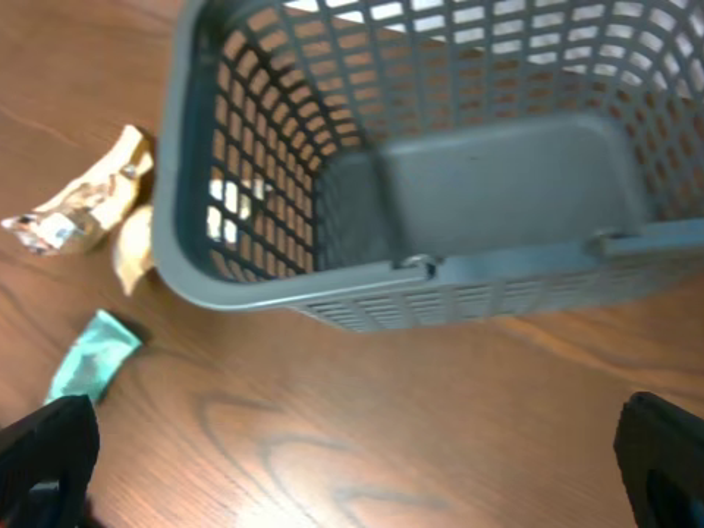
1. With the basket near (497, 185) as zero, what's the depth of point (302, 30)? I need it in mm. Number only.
-99
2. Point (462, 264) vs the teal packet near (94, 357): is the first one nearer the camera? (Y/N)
Y
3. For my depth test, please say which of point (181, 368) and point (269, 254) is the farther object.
point (181, 368)
